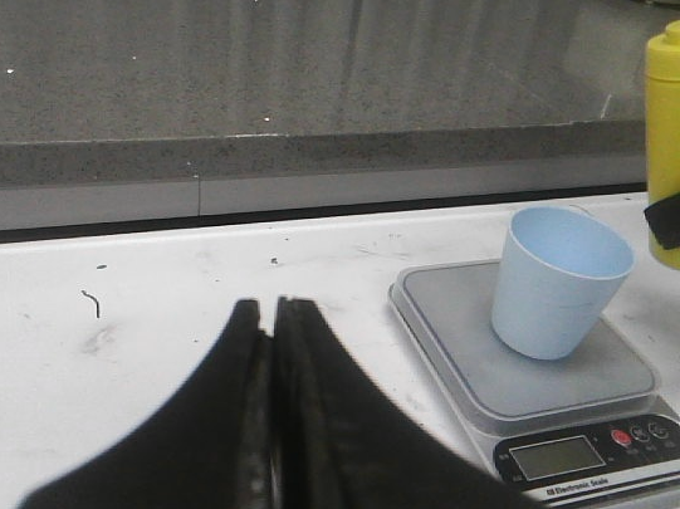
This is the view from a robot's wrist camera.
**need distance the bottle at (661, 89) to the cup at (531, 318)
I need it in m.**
0.158 m

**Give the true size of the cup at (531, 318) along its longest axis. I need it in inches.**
4.0 in

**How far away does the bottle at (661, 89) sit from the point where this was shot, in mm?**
365 mm

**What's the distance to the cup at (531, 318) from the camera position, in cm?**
39.7 cm

